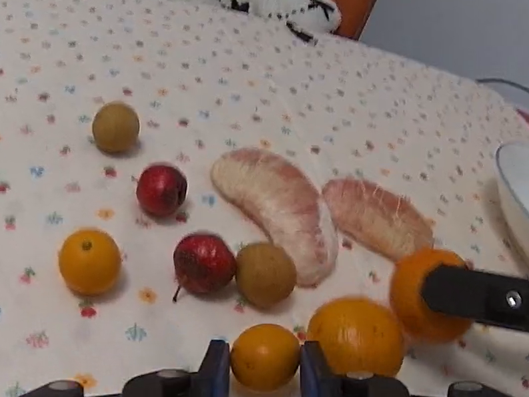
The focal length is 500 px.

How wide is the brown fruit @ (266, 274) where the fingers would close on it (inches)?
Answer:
1.0
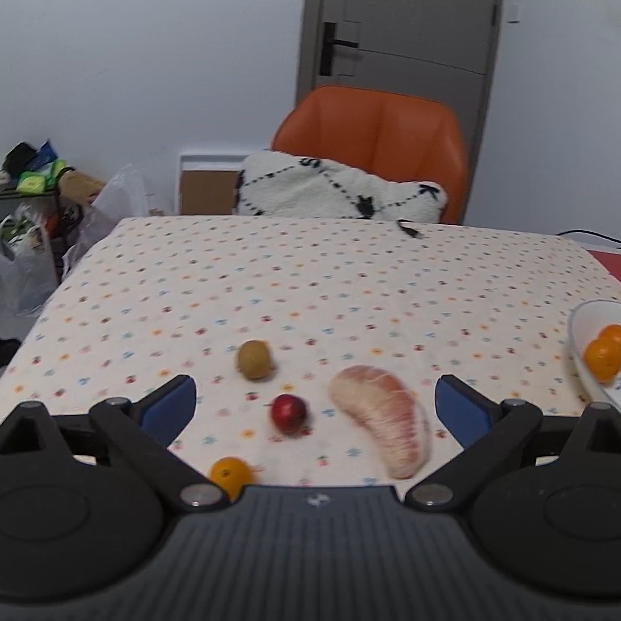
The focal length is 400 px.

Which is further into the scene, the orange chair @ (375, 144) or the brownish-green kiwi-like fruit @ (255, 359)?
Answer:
orange chair
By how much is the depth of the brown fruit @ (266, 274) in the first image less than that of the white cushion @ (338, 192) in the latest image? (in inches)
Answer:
25.1
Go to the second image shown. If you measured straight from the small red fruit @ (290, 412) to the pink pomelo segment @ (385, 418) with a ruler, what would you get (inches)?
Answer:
2.3
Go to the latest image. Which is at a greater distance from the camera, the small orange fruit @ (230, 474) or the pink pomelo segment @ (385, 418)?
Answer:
pink pomelo segment
